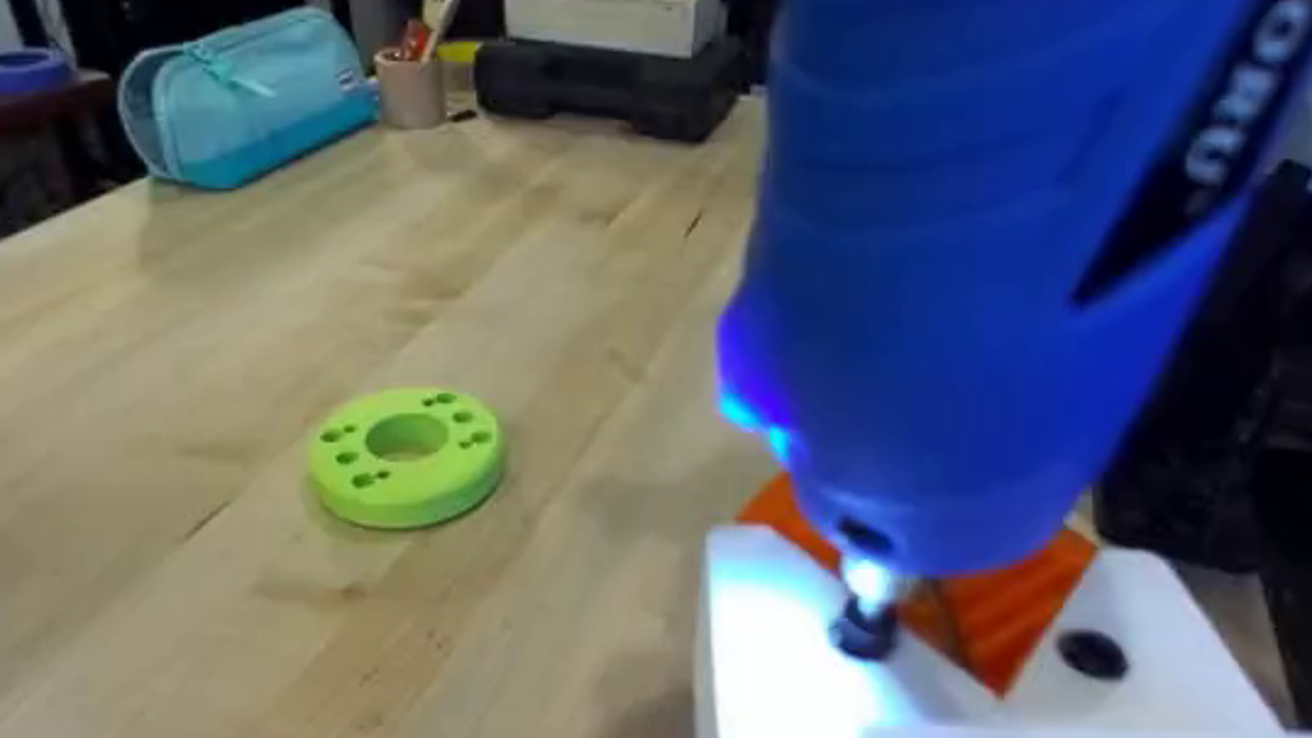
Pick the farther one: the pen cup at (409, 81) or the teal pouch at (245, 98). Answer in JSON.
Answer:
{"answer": "pen cup"}
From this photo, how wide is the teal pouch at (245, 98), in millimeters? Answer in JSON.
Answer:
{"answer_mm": 113}
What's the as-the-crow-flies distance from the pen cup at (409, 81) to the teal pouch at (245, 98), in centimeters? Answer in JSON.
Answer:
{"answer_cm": 15.7}
